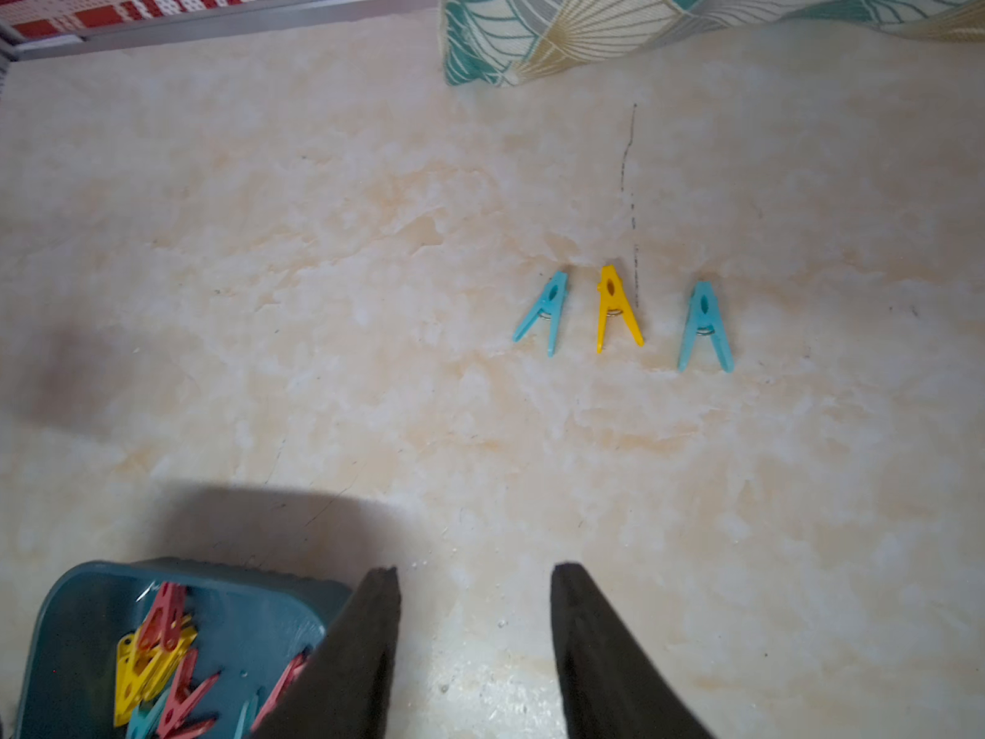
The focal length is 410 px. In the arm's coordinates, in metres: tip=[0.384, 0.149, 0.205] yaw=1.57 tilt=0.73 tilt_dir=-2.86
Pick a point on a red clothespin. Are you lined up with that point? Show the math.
Red clothespin: pixel (180, 704)
Spot straight below the gripper: (540, 515)
Offset right in the picture ≈ -0.272 m
Offset up in the picture ≈ -0.132 m
Picture right, in the arm's axes = (cos(yaw), sin(yaw)) = (cos(1.57), sin(1.57)) = (0.001, 1.000)
Picture up, in the arm's axes = (-sin(yaw), cos(yaw)) = (-1.000, 0.001)
Move = offset right · picture right + offset up · picture up = -0.272 · (0.001, 1.000) + (-0.132) · (-1.000, 0.001) = (0.132, -0.272) m
Target = tip + move = (0.384, 0.149) + (0.132, -0.272) = (0.516, -0.123) m
Distance to move = √(0.132² + (-0.272)²) = 0.302 m
Lined up (within 0.02 m)? 0.302 ≥ 0.02, so no
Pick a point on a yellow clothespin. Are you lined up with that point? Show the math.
Yellow clothespin: pixel (615, 306)
Spot straight below the gripper: (540, 515)
Offset right in the picture ≈ 0.055 m
Offset up in the picture ≈ 0.128 m
Picture right, in the arm's axes = (cos(yaw), sin(yaw)) = (cos(1.57), sin(1.57)) = (0.001, 1.000)
Picture up, in the arm's axes = (-sin(yaw), cos(yaw)) = (-1.000, 0.001)
Move = offset right · picture right + offset up · picture up = 0.055 · (0.001, 1.000) + 0.128 · (-1.000, 0.001) = (-0.128, 0.055) m
Target = tip + move = (0.384, 0.149) + (-0.128, 0.055) = (0.256, 0.204) m
Distance to move = √((-0.128)² + 0.055²) = 0.139 m
Lined up (within 0.02 m)? 0.139 ≥ 0.02, so no
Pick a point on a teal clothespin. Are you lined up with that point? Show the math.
Teal clothespin: pixel (705, 324)
Spot straight below the gripper: (540, 515)
Offset right in the picture ≈ 0.108 m
Offset up in the picture ≈ 0.112 m
Picture right, in the arm's axes = (cos(yaw), sin(yaw)) = (cos(1.57), sin(1.57)) = (0.001, 1.000)
Picture up, in the arm's axes = (-sin(yaw), cos(yaw)) = (-1.000, 0.001)
Move = offset right · picture right + offset up · picture up = 0.108 · (0.001, 1.000) + 0.112 · (-1.000, 0.001) = (-0.112, 0.108) m
Target = tip + move = (0.384, 0.149) + (-0.112, 0.108) = (0.272, 0.257) m
Distance to move = √((-0.112)² + 0.108²) = 0.156 m
Lined up (within 0.02 m)? 0.156 ≥ 0.02, so no
